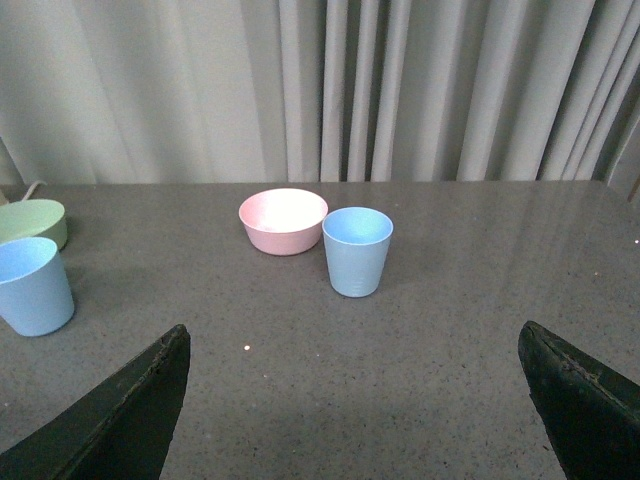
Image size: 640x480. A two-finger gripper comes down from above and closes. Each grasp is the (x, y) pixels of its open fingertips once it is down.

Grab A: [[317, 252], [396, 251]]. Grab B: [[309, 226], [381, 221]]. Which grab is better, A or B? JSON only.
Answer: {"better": "A", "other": "slips"}

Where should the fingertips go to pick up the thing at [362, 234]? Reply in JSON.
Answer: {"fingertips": [[316, 245], [396, 249]]}

